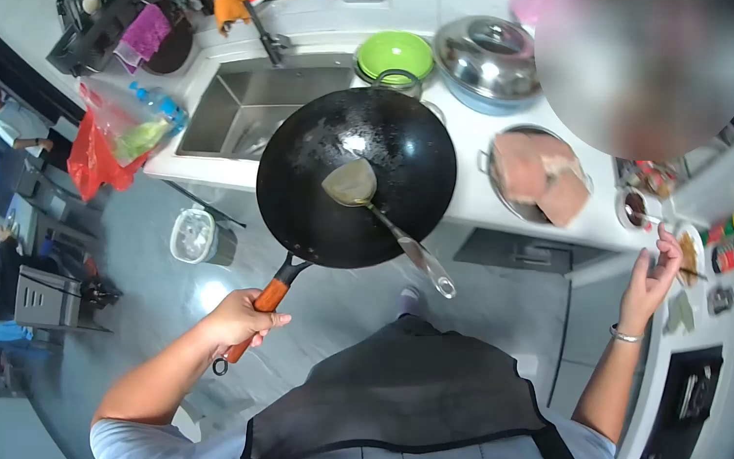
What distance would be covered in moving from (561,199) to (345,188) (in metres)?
0.484

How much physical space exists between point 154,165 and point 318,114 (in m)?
0.763

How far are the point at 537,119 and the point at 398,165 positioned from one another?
1.578ft

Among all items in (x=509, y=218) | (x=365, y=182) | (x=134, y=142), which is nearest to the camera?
(x=365, y=182)

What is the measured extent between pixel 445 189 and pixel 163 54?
1.040m

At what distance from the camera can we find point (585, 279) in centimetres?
118.9

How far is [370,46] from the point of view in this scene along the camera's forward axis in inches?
29.48

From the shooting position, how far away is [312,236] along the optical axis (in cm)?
50.4

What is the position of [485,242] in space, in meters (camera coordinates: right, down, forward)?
(0.487, 0.056, 1.161)

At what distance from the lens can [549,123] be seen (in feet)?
2.279

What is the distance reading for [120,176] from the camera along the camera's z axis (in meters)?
0.776

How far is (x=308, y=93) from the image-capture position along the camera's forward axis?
105.3cm

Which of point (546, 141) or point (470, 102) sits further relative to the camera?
point (470, 102)

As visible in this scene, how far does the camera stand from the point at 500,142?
620 millimetres

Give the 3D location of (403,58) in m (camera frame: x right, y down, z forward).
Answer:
(0.110, -0.479, 0.746)

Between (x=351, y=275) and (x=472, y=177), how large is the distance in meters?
0.852

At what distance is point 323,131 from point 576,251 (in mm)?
1389

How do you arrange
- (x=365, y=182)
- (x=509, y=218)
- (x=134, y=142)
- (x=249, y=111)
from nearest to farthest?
(x=365, y=182), (x=509, y=218), (x=134, y=142), (x=249, y=111)

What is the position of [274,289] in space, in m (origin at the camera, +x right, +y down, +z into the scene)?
(-0.132, 0.087, 0.412)

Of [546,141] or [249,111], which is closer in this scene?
[546,141]

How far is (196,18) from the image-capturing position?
92.0 centimetres

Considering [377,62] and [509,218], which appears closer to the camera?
[509,218]

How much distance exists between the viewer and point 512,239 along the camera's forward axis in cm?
112.4
